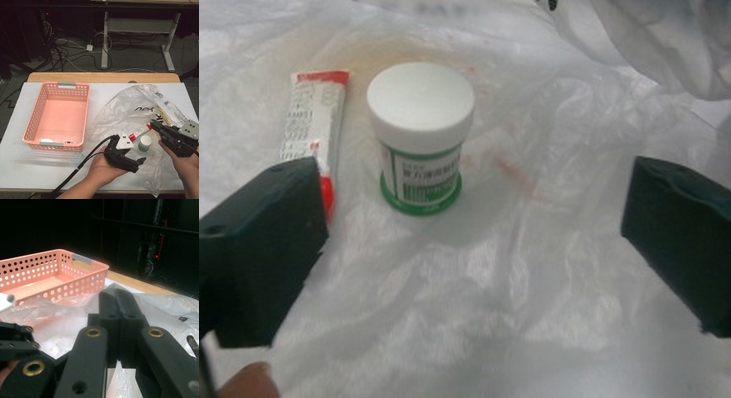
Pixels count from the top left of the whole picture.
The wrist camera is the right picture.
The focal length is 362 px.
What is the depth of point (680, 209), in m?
0.078
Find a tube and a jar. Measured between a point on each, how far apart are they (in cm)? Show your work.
Tube: at (310, 125), depth ≈ 18.0 cm
Jar: at (422, 138), depth ≈ 12.8 cm
Offset in the image plane ≈ 6.2 cm
Depth offset = 18.0 - 12.8 = 5.2 cm
Straight-line distance = √(offset in the image plane² + depth offset²) = √(6.2² + 5.2²) = 8.1 cm
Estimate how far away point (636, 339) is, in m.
0.141
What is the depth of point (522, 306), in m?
0.144
